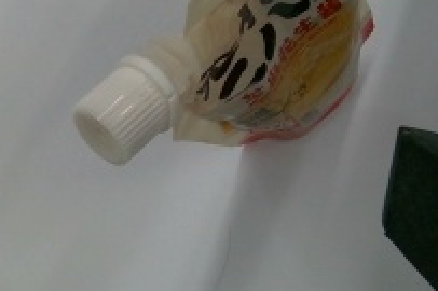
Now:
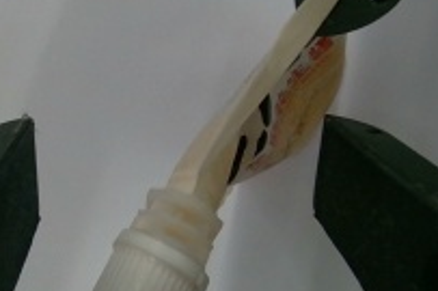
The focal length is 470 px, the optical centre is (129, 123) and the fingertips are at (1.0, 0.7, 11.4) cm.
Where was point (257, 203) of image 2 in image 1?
[264, 177]
